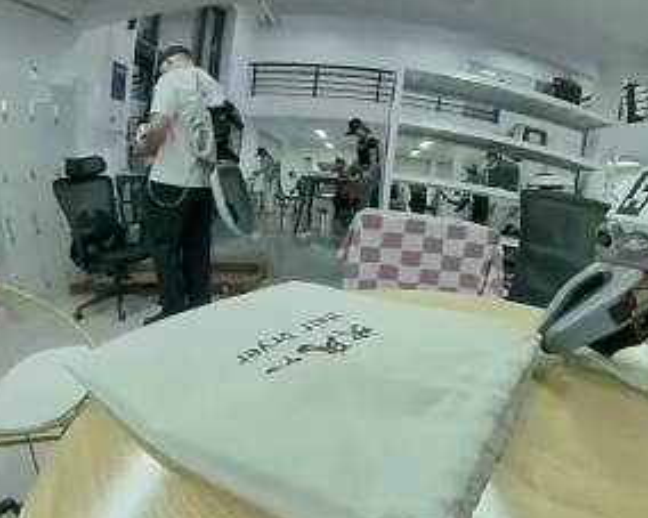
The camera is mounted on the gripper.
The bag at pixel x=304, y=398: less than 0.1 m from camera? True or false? False.
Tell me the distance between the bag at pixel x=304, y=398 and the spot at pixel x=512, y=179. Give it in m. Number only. 3.16
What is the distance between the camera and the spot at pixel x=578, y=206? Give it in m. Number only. 1.31
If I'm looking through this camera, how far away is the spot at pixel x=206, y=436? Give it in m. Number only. 0.14
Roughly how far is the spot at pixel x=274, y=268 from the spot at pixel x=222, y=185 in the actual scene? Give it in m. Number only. 1.61
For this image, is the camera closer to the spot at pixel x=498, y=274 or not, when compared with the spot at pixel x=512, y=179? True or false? True.
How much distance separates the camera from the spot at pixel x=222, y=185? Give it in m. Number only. 2.20
